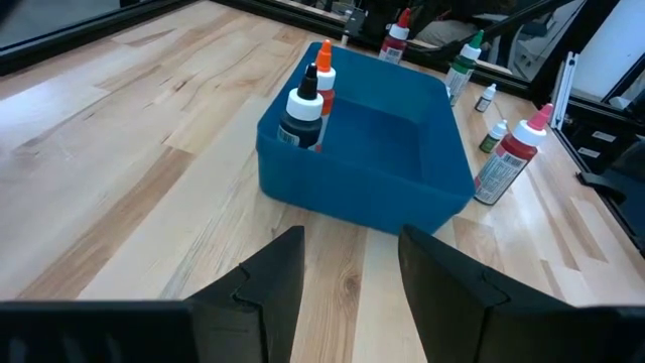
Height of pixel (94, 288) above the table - 0 centimeters
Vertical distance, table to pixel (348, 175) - 6 centimeters
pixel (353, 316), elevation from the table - 0 centimeters
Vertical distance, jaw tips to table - 13 centimeters
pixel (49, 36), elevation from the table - 2 centimeters
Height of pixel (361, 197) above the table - 4 centimeters
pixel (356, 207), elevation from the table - 2 centimeters
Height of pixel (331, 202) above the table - 2 centimeters
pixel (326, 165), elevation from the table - 6 centimeters
